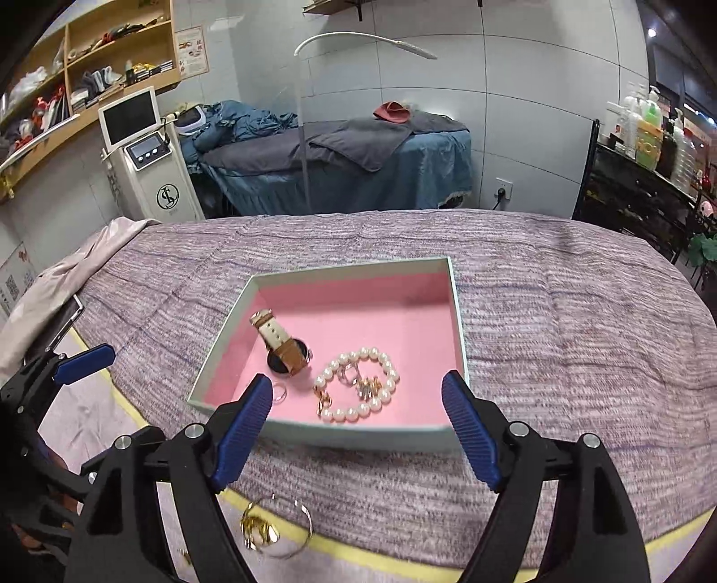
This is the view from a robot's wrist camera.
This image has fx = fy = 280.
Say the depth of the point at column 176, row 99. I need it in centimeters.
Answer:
151.9 cm.
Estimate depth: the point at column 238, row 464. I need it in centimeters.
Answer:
7.2 cm.
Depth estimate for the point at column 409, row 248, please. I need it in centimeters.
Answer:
32.5 cm.
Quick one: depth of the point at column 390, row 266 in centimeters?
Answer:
23.8 cm.
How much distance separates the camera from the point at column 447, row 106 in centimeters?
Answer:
100.2 cm.
